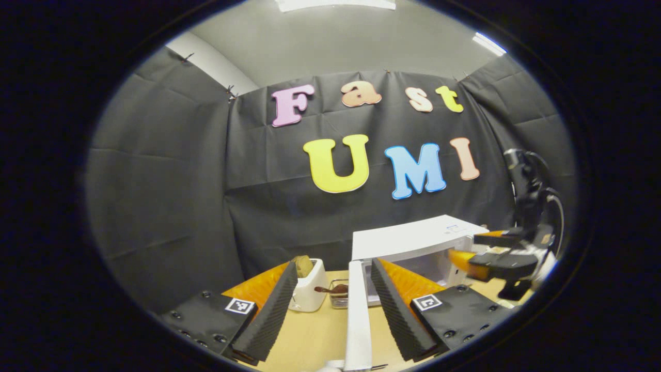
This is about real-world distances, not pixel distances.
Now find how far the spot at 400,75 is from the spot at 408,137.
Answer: A straight line from the spot at 408,137 to the spot at 400,75 would be 67.5 cm long.
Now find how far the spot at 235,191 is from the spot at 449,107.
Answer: A straight line from the spot at 449,107 to the spot at 235,191 would be 159.5 cm long.
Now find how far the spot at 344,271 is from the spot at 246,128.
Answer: A straight line from the spot at 246,128 to the spot at 344,271 would be 111.6 cm long.
